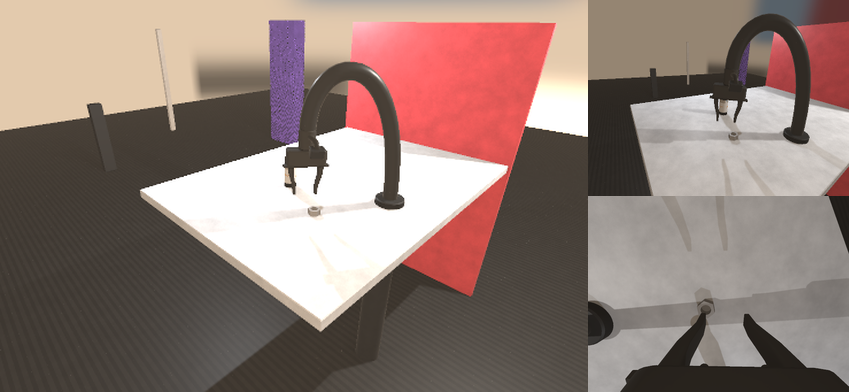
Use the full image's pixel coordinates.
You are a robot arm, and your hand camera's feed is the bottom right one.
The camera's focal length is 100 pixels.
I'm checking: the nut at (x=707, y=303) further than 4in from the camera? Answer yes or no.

yes

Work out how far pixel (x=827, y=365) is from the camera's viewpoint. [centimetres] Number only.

26.1

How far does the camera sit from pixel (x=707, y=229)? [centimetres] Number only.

18.0

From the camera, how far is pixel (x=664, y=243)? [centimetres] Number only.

18.3

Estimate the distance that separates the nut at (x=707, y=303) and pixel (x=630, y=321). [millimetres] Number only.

176

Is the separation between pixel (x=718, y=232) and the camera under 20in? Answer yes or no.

yes

